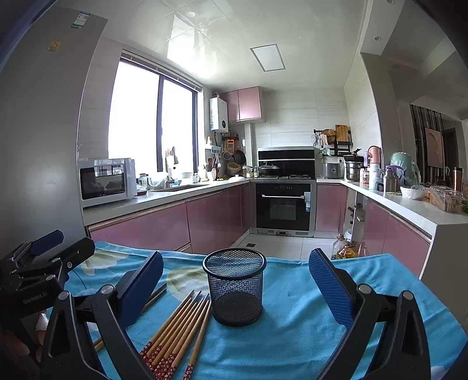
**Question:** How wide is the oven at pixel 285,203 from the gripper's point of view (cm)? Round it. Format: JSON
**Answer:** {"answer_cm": 85}

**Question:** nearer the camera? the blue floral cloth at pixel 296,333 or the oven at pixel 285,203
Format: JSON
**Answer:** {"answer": "blue floral cloth"}

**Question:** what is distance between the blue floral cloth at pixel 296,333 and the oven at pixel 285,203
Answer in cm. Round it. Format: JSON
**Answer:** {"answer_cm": 232}

